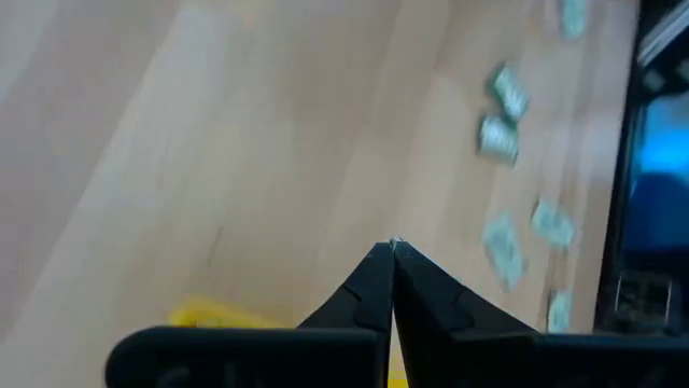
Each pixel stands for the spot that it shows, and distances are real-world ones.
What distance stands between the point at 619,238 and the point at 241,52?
0.445 meters

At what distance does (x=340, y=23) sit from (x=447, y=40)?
107 mm

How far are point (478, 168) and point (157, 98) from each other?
25.9 cm

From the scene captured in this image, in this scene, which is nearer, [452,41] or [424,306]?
[424,306]

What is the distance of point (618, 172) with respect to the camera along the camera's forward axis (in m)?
0.422

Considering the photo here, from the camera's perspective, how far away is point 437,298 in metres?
0.068

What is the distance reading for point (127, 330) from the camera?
18.8cm

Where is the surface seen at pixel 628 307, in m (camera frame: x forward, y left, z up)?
(0.363, -0.295, -0.116)

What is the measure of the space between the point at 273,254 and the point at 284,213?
0.091 feet

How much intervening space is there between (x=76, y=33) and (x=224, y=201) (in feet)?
0.396

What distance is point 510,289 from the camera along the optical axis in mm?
321

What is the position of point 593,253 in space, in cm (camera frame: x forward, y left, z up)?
(38.4, -27.4, -6.2)

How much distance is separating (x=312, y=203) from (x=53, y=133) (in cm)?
15.0

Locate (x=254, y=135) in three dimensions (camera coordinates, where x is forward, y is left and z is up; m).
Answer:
(0.229, 0.061, 0.041)

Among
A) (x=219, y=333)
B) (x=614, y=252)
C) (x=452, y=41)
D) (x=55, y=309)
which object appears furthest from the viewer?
(x=614, y=252)

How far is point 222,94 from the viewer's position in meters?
0.222

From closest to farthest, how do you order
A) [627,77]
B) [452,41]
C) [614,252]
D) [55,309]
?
[55,309]
[452,41]
[614,252]
[627,77]

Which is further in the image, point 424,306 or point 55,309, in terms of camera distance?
point 55,309

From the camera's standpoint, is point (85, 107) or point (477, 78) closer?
point (85, 107)

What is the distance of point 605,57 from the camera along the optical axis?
42.9 cm

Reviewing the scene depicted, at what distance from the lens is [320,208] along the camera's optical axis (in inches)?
9.66

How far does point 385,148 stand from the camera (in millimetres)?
274

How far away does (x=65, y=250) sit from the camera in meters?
0.180
